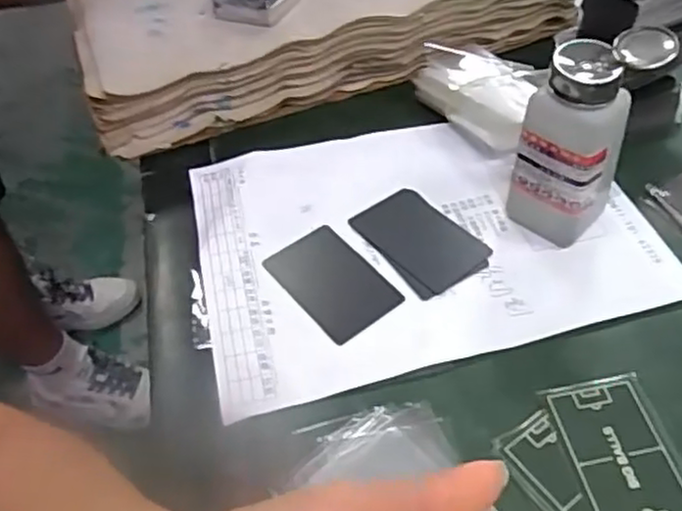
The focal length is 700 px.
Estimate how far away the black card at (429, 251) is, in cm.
47.3
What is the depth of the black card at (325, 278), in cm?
44.7
